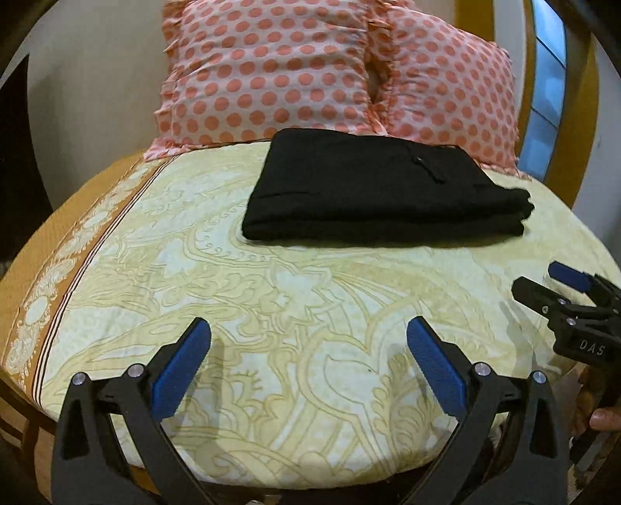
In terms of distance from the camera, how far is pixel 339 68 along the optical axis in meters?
0.358

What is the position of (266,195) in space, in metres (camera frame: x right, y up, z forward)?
(-0.035, 0.048, 0.188)

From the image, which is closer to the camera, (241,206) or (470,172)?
(241,206)

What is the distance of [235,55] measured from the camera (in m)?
0.318

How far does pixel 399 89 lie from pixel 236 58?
34.4 centimetres

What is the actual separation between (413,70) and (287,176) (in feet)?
1.390

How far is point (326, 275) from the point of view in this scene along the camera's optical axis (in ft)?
0.523

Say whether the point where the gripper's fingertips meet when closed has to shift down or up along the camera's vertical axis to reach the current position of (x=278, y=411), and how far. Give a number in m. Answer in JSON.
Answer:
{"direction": "down", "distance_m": 0.037}

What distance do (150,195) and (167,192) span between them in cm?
2.8

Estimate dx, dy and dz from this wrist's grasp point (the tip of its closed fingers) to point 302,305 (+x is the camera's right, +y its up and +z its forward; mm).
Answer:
(-5, 5, 10)

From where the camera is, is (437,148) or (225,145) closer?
(437,148)

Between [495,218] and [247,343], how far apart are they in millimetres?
242

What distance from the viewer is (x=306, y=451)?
7.8 cm

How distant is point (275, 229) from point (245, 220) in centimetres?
2.4

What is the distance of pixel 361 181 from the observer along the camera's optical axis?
0.228m

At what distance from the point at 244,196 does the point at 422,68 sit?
458 millimetres

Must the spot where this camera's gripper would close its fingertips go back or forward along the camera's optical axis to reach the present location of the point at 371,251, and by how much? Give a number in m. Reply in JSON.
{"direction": "forward", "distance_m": 0.049}

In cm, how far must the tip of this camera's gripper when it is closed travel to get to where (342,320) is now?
1.9

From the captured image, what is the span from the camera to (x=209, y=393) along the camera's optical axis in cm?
9.5

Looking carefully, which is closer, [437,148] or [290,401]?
[290,401]

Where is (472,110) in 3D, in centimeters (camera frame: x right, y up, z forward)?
(35.2, 31.4, 35.8)

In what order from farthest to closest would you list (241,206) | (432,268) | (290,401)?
1. (241,206)
2. (432,268)
3. (290,401)

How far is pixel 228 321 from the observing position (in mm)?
128

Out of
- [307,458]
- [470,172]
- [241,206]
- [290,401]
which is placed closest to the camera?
[307,458]

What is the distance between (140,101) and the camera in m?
0.409

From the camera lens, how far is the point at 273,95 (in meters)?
0.363

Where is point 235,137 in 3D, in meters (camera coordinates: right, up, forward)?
(-0.141, 0.222, 0.400)
